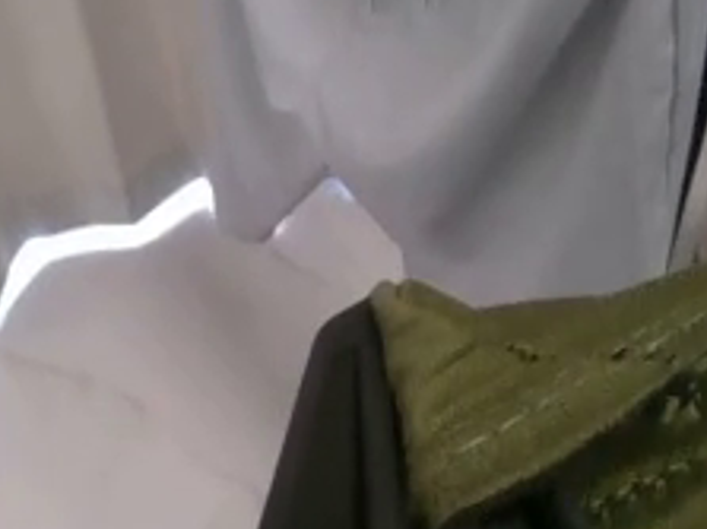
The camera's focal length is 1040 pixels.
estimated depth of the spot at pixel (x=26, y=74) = 132.1 centimetres.
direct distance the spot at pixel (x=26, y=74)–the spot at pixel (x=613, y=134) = 97.4 centimetres.
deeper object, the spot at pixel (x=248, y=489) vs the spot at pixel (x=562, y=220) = The spot at pixel (x=248, y=489).
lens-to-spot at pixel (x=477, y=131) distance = 58.5 centimetres.
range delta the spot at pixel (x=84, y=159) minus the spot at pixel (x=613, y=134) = 90.0 centimetres.
